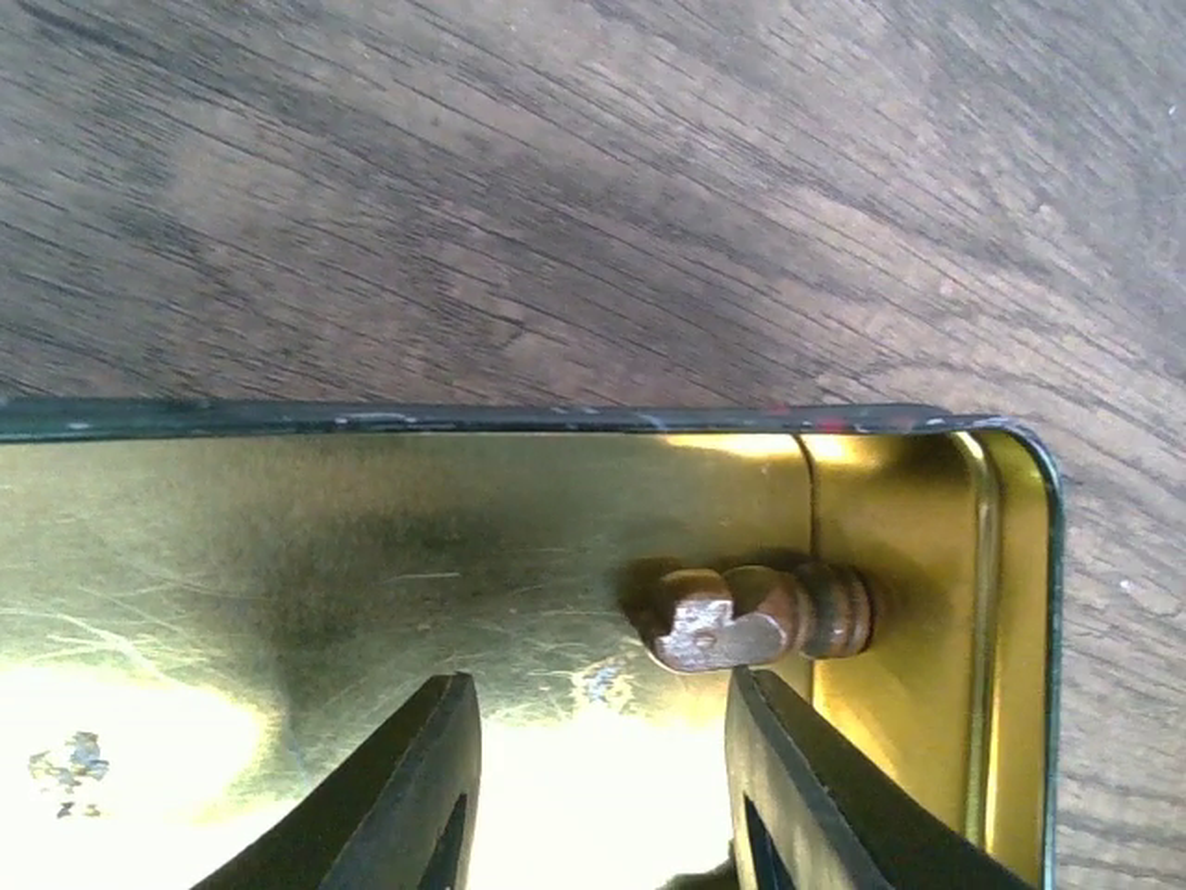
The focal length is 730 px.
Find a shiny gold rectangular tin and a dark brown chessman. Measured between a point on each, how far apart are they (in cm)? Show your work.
Shiny gold rectangular tin: pixel (236, 583), depth: about 10.6 cm
Dark brown chessman: pixel (751, 612), depth: about 11.9 cm
Difference in the image plane: about 7.9 cm
Depth difference = 11.9 - 10.6 = 1.3 cm
Straight-line distance = sqrt(difference in the image plane^2 + depth difference^2) = sqrt(7.9^2 + 1.3^2) = 8.0 cm
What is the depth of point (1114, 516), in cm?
17.5
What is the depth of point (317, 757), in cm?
11.1
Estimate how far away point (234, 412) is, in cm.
10.6
